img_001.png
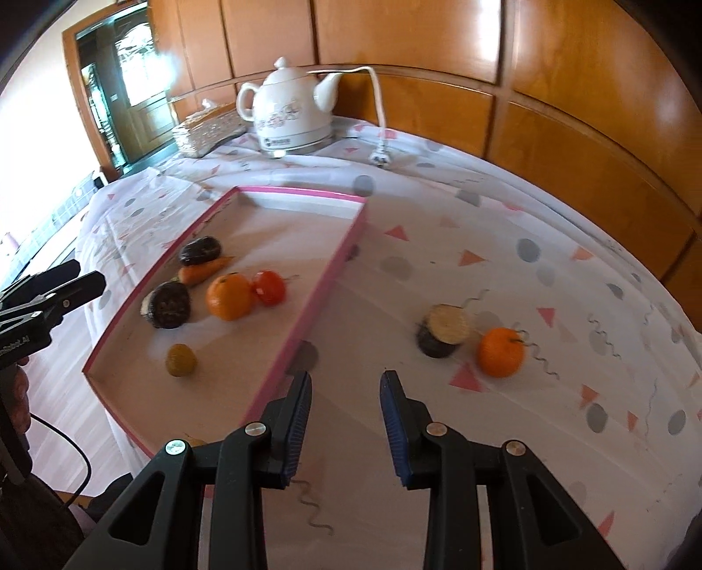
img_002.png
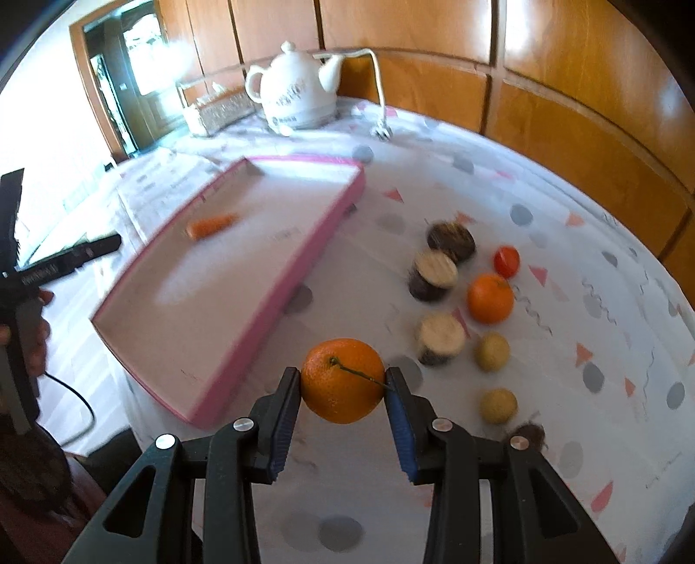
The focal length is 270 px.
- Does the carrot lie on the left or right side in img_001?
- Left
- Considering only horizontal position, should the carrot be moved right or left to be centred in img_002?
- Right
